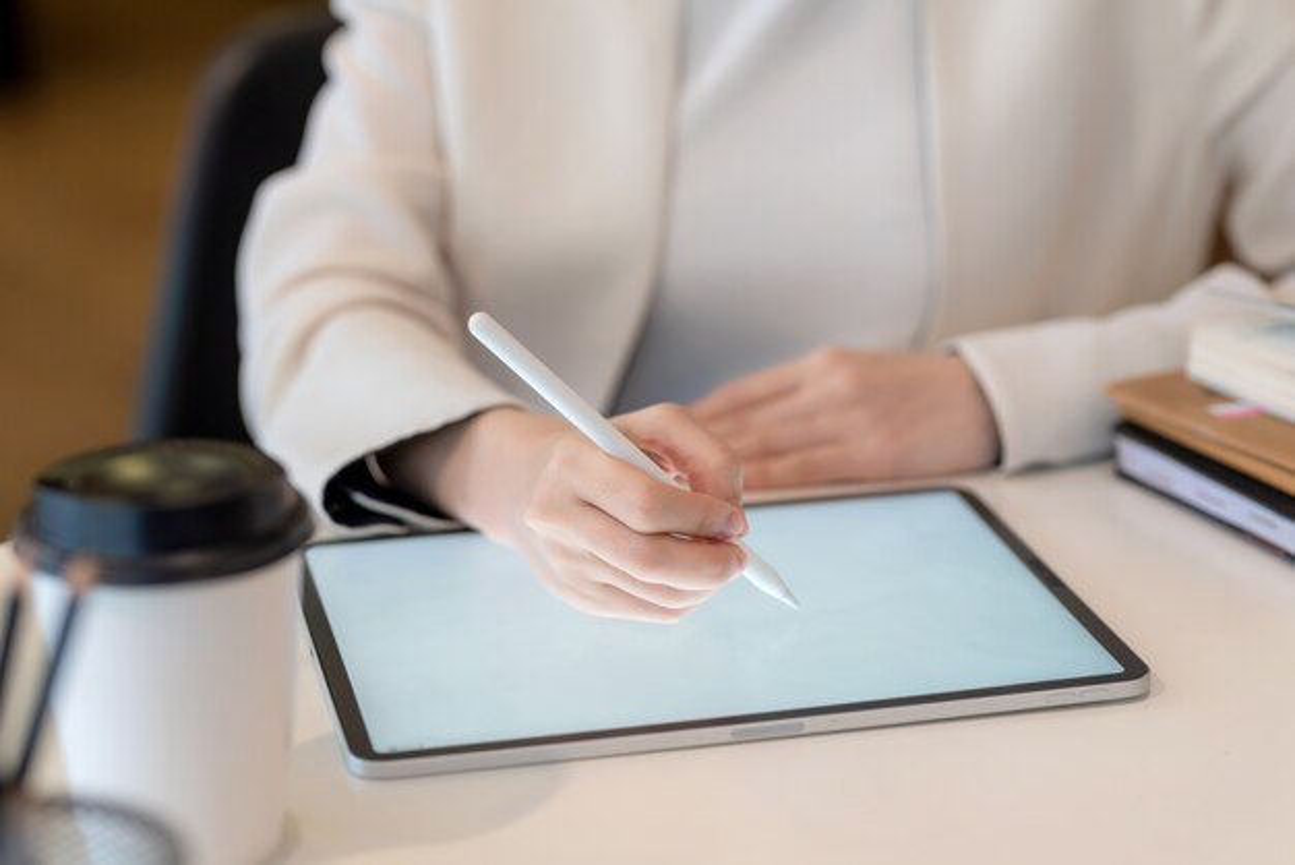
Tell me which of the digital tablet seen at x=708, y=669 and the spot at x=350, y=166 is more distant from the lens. The spot at x=350, y=166
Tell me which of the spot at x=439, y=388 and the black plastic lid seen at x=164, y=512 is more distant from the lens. The spot at x=439, y=388
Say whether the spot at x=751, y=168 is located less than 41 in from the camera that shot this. No
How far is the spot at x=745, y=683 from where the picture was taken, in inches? 39.5 in
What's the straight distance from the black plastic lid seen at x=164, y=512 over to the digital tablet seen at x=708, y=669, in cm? 27.1 cm
